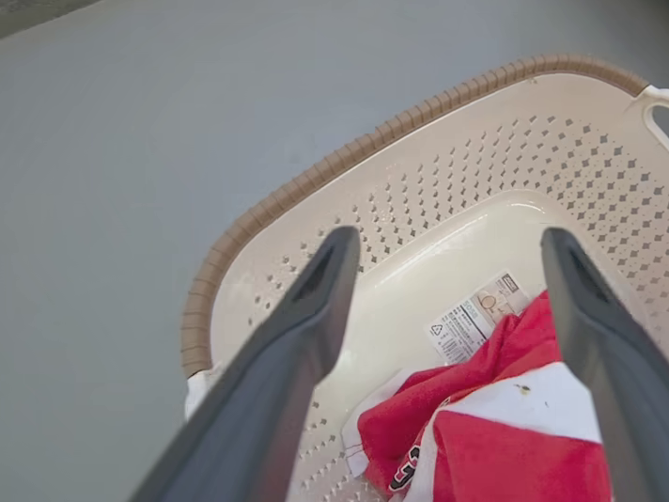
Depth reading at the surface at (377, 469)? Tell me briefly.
Depth: 288 mm.
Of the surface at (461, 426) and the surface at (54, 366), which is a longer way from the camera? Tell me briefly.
The surface at (54, 366), it's more distant.
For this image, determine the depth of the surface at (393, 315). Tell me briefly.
342 mm from the camera.
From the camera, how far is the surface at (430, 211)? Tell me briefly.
318 mm.
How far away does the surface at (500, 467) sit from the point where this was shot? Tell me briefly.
Close to 208 mm.
